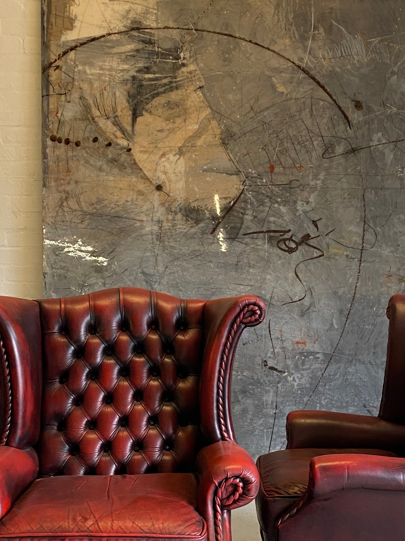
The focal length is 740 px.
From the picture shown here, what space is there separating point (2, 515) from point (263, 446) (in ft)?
6.52

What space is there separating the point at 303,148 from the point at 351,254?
1.87 ft

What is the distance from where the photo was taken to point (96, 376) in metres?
2.55

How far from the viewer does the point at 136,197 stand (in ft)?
12.3

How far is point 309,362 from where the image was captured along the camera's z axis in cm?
369

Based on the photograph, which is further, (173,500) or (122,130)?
(122,130)

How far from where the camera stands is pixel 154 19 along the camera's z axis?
12.5ft

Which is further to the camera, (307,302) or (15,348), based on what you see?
(307,302)

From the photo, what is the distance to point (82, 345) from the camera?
2565mm

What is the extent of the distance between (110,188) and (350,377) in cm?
152

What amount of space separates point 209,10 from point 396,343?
201cm

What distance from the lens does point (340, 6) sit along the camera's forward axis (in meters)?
3.78

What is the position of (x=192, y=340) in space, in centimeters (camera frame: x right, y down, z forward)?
(-3, 24, 254)

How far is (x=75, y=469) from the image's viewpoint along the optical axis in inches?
95.1

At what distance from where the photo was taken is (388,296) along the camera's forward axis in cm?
367

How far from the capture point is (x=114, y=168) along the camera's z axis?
3772 mm

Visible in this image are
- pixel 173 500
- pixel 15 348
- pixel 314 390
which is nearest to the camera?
pixel 173 500

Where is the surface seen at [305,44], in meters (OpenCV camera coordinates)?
(0.51, -1.09, 3.77)

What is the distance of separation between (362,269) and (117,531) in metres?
2.24

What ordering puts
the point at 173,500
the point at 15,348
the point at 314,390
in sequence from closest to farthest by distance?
the point at 173,500, the point at 15,348, the point at 314,390

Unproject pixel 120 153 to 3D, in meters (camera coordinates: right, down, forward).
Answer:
(-0.40, -0.57, 3.78)

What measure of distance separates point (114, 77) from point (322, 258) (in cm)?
135

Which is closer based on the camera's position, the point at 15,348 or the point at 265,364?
the point at 15,348
